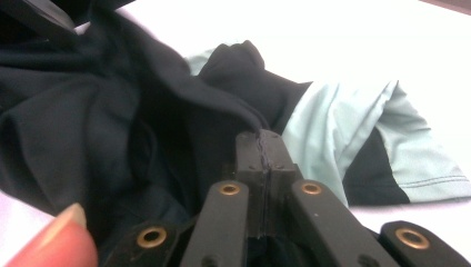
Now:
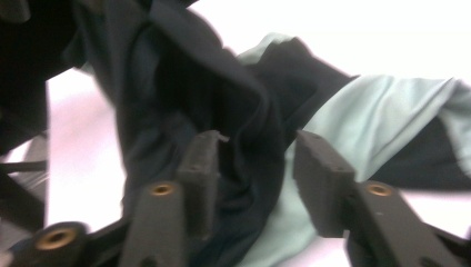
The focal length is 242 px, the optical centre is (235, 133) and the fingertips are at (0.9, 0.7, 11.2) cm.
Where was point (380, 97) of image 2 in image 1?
[332, 104]
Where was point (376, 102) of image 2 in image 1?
[329, 111]
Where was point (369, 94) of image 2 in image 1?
[322, 102]
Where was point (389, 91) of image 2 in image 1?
[338, 98]
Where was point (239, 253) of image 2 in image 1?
out of view
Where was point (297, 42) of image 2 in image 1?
[247, 47]
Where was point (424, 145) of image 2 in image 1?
[364, 158]
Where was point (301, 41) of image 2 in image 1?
[252, 46]
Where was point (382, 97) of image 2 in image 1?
[333, 104]
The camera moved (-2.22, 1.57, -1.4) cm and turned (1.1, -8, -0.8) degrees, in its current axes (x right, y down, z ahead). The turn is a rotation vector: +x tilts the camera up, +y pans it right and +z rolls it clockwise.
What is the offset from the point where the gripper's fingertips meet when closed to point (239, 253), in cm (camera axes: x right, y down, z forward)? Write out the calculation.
Match in image 1: out of view, so can't triangulate
Depth ~ 16.6 cm
Right of the camera = (x - centre x) * depth / focal length = (239 - 235) * 16.6 / 242 = 0.3 cm
Down from the camera = (y - centre y) * depth / focal length = (253 - 133) * 16.6 / 242 = 8.2 cm
From the fingertips = (right, down, depth) - fingertips = (0.3, 8.2, 16.6) - (0.9, 0.7, 11.2) = (-0.6, 7.5, 5.4) cm
Would closing now pinch that exact spot? no
